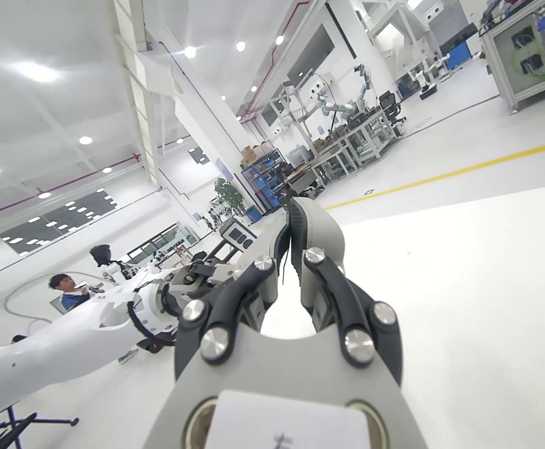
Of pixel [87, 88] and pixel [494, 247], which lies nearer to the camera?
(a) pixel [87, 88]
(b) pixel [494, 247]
b

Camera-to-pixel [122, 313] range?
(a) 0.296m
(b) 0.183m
a

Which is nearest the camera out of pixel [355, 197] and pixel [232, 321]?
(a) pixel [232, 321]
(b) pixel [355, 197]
a

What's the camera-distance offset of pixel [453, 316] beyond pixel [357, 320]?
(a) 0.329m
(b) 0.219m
b

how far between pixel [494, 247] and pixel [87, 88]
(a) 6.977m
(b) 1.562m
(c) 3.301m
a

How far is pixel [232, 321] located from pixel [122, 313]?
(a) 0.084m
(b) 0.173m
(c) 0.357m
c

